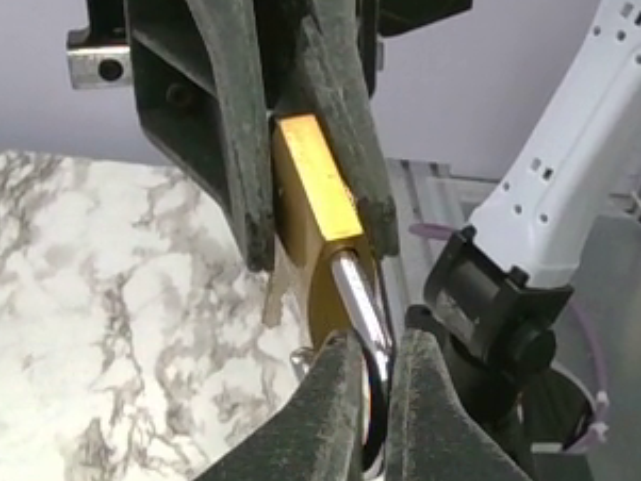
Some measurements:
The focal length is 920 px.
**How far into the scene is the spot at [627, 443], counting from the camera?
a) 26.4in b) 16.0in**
a

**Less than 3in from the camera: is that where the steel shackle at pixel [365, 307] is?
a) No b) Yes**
a

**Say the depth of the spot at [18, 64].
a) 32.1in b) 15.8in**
a

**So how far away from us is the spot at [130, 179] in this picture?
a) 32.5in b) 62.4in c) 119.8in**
a

